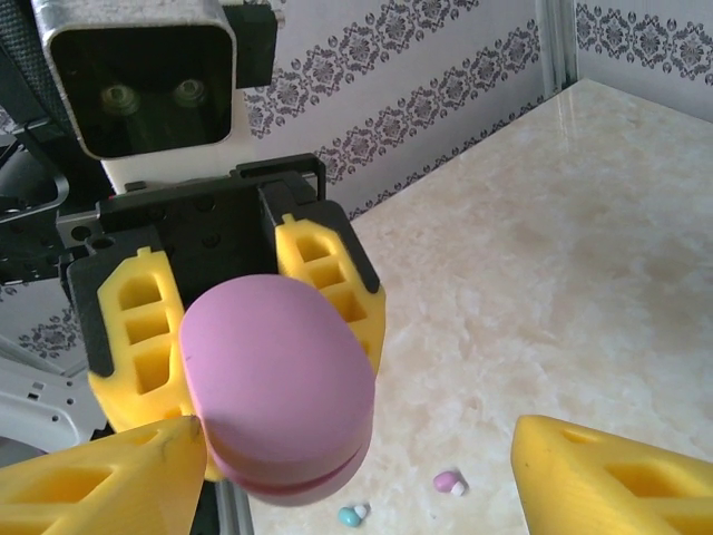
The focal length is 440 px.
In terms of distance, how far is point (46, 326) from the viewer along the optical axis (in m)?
0.71

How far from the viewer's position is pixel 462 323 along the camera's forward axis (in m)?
0.51

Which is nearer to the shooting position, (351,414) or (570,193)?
(351,414)

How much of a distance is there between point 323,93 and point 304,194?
1.787 feet

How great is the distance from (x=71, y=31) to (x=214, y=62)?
0.03 metres

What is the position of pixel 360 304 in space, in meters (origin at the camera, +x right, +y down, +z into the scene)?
(0.001, 0.010, 0.136)

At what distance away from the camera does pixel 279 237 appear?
0.477 ft

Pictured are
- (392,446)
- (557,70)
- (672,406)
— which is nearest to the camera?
(672,406)

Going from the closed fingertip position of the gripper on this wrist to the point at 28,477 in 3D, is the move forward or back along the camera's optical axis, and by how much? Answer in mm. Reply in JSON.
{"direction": "back", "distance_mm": 27}

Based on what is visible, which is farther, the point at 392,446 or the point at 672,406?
the point at 392,446

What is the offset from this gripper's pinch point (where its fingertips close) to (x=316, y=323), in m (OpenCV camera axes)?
(-0.011, -0.022, 0.018)

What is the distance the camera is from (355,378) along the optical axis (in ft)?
0.33

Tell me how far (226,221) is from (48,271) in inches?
5.58

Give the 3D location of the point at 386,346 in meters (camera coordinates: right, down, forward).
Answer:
(0.035, 0.089, 0.530)

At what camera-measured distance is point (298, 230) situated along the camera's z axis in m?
0.14

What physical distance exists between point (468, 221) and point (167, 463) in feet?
1.88

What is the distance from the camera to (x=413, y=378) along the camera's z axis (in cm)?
48.7

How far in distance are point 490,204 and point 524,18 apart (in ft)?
1.06

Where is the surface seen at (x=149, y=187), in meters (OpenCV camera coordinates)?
(-0.075, -0.031, 0.159)

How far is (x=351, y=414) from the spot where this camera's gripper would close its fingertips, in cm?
0.5

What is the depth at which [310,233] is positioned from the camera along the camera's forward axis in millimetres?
146

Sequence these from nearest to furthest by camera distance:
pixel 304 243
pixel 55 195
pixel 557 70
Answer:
pixel 304 243 → pixel 55 195 → pixel 557 70

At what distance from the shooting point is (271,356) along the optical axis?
0.10 metres

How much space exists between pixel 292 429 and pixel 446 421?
0.38 m

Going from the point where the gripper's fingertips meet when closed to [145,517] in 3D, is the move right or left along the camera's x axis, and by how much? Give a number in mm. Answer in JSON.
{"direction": "left", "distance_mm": 34}

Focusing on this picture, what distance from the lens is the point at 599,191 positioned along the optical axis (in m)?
0.55

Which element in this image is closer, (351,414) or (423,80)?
(351,414)
